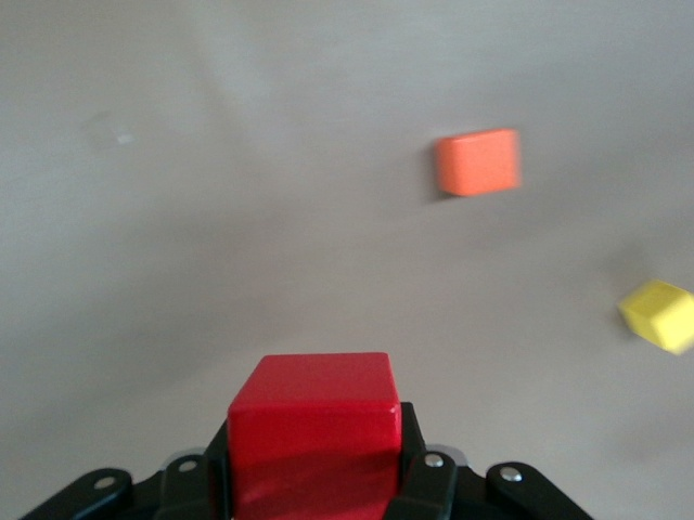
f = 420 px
The red block seen at (313, 432) — depth? I'd estimate 120 mm.
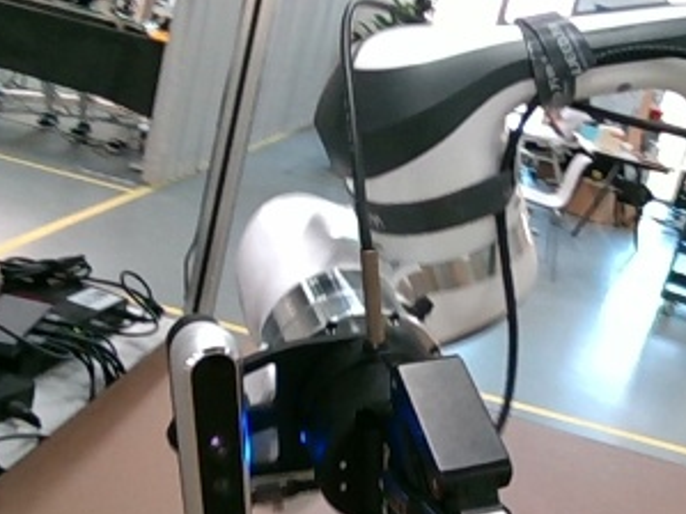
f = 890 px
The spot at (595, 483) — depth? I'd estimate 1234 mm.
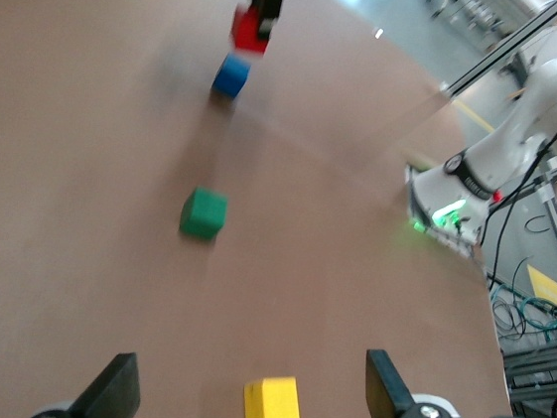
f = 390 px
The spot at (249, 356) — depth? I'd estimate 517 mm.
